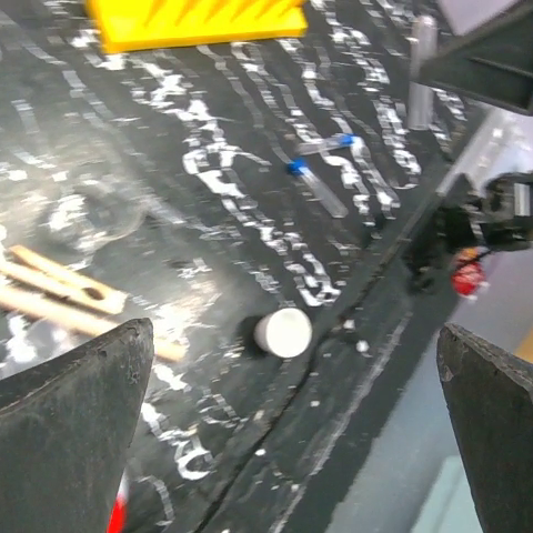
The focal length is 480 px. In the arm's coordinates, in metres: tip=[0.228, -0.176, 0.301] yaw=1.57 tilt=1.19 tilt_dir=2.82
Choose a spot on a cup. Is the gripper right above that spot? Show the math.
Cup: pixel (285, 331)
Spot straight below the gripper: (67, 351)
Offset right in the picture ≈ 0.177 m
Offset up in the picture ≈ 0.022 m
Picture right, in the arm's axes = (cos(yaw), sin(yaw)) = (cos(1.57), sin(1.57)) = (0.001, 1.000)
Picture up, in the arm's axes = (-sin(yaw), cos(yaw)) = (-1.000, 0.001)
Move = offset right × picture right + offset up × picture up = 0.177 × (0.001, 1.000) + 0.022 × (-1.000, 0.001) = (-0.022, 0.177) m
Goal = tip + move = (0.228, -0.176) + (-0.022, 0.177) = (0.206, 0.001) m
Length of the move = √((-0.022)² + 0.177²) = 0.178 m
Lined up (within 0.02 m)? 0.178 ≥ 0.02, so no
